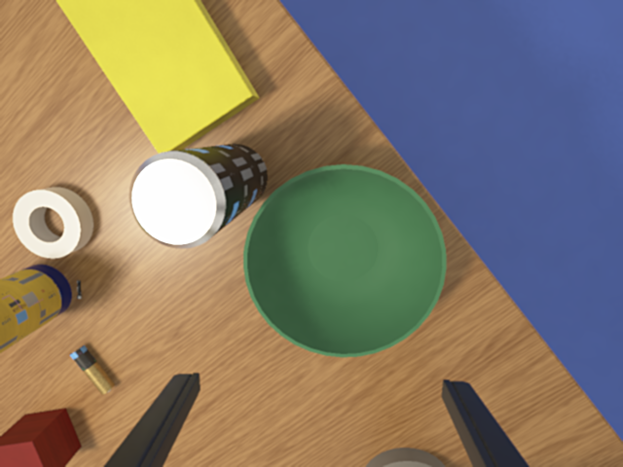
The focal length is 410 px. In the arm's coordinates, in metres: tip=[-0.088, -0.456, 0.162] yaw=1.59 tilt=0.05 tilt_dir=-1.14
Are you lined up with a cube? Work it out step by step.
Cube: at (40, 441)
Going straight down, the gripper lands at: (334, 223)
Offset right in the image ≈ -0.266 m
Offset up in the image ≈ -0.208 m
Image right, in the arm's axes = (cos(yaw), sin(yaw)) = (cos(1.59), sin(1.59)) = (-0.019, 1.000)
Image up, in the arm's axes = (-sin(yaw), cos(yaw)) = (-1.000, -0.019)
Move = offset right × image right + offset up × image up = -0.266 × (-0.019, 1.000) + (-0.208) × (-1.000, -0.019) = (0.213, -0.262) m
Target = tip + move = (-0.088, -0.456) + (0.213, -0.262) = (0.125, -0.718) m
Distance to move = √(0.213² + (-0.262)²) = 0.338 m
Lined up (within 0.02 m)? 0.338 ≥ 0.02, so no
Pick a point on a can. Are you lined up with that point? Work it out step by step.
Can: at (195, 192)
Going straight down, the gripper lands at: (334, 223)
Offset right in the image ≈ -0.071 m
Offset up in the image ≈ 0.043 m
Image right, in the arm's axes = (cos(yaw), sin(yaw)) = (cos(1.59), sin(1.59)) = (-0.019, 1.000)
Image up, in the arm's axes = (-sin(yaw), cos(yaw)) = (-1.000, -0.019)
Move = offset right × image right + offset up × image up = -0.071 × (-0.019, 1.000) + 0.043 × (-1.000, -0.019) = (-0.042, -0.072) m
Target = tip + move = (-0.088, -0.456) + (-0.042, -0.072) = (-0.130, -0.528) m
Distance to move = √((-0.042)² + (-0.072)²) = 0.083 m
Lined up (within 0.02 m)? 0.083 ≥ 0.02, so no
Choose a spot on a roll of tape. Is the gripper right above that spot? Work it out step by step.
Roll of tape: at (40, 232)
Going straight down, the gripper lands at: (334, 223)
Offset right in the image ≈ -0.258 m
Offset up in the image ≈ -0.014 m
Image right, in the arm's axes = (cos(yaw), sin(yaw)) = (cos(1.59), sin(1.59)) = (-0.019, 1.000)
Image up, in the arm's axes = (-sin(yaw), cos(yaw)) = (-1.000, -0.019)
Move = offset right × image right + offset up × image up = -0.258 × (-0.019, 1.000) + (-0.014) × (-1.000, -0.019) = (0.019, -0.258) m
Target = tip + move = (-0.088, -0.456) + (0.019, -0.258) = (-0.069, -0.714) m
Distance to move = √(0.019² + (-0.258)²) = 0.259 m
Lined up (within 0.02 m)? 0.259 ≥ 0.02, so no
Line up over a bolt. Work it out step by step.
Bolt: at (79, 289)
Going straight down, the gripper lands at: (334, 223)
Offset right in the image ≈ -0.234 m
Offset up in the image ≈ -0.071 m
Image right, in the arm's axes = (cos(yaw), sin(yaw)) = (cos(1.59), sin(1.59)) = (-0.019, 1.000)
Image up, in the arm's axes = (-sin(yaw), cos(yaw)) = (-1.000, -0.019)
Move = offset right × image right + offset up × image up = -0.234 × (-0.019, 1.000) + (-0.071) × (-1.000, -0.019) = (0.075, -0.233) m
Target = tip + move = (-0.088, -0.456) + (0.075, -0.233) = (-0.013, -0.689) m
Distance to move = √(0.075² + (-0.233)²) = 0.245 m
Lined up before the move (within 0.02 m)? 0.245 ≥ 0.02, so no
